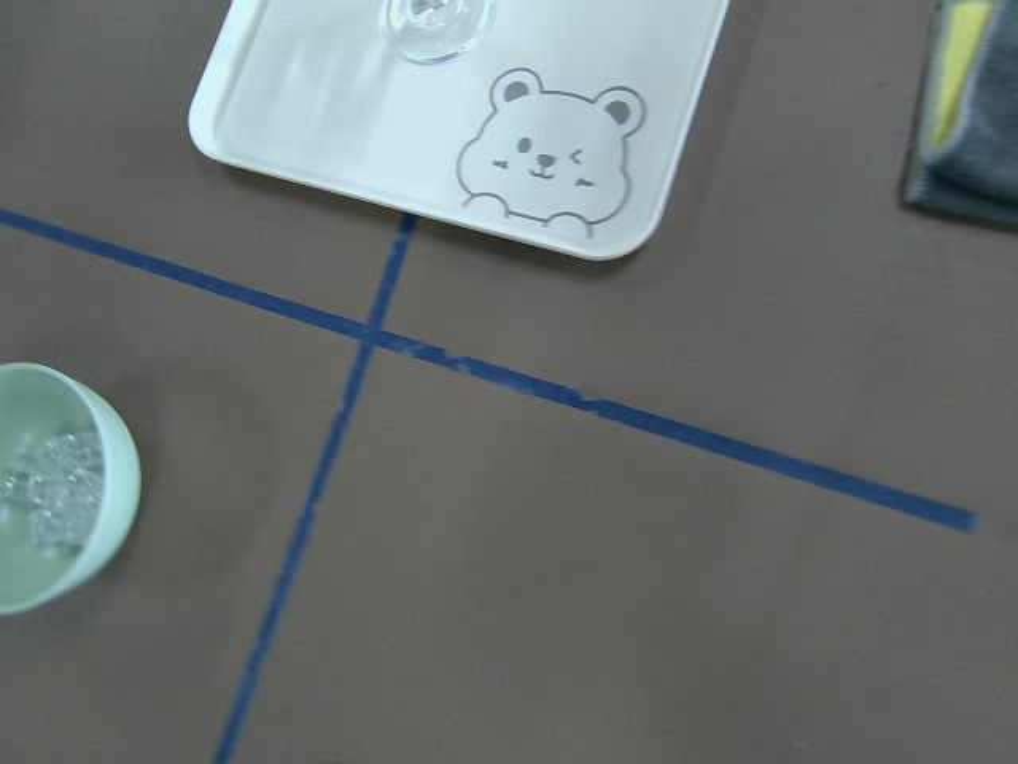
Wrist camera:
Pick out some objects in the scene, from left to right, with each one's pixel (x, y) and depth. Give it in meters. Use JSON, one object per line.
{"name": "light green bowl", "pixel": [37, 403], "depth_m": 0.453}
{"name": "clear plastic piece", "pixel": [59, 484], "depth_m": 0.458}
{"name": "white bear tray", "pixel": [567, 124], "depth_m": 0.424}
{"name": "gray cloth", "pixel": [974, 172], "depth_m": 0.350}

